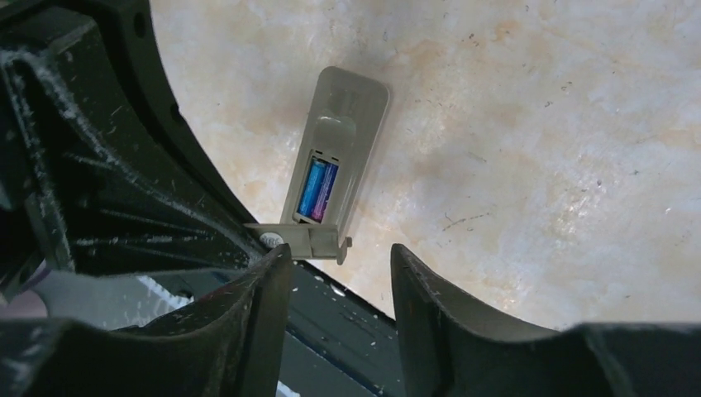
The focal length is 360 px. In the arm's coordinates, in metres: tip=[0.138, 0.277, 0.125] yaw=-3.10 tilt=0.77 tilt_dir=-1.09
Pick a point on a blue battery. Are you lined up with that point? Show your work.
Blue battery: at (315, 179)
Where the gripper would land if it went straight down: (404, 203)
Gap right in the image ~ -0.060 m
Gap up in the image ~ 0.016 m
Image right, in the arm's axes = (cos(yaw), sin(yaw)) = (cos(-3.10), sin(-3.10)) = (-0.999, -0.042)
Image up, in the arm's axes = (-sin(yaw), cos(yaw)) = (0.042, -0.999)
Move = gap right * image right + gap up * image up = -0.060 * (-0.999, -0.042) + 0.016 * (0.042, -0.999) = (0.061, -0.013) m
Goal = tip + move = (0.138, 0.277) + (0.061, -0.013) = (0.199, 0.264) m
Distance to move = sqrt(0.061**2 + (-0.013)**2) = 0.062 m
Lined up (within 0.02 m)? 0.062 >= 0.02, so no
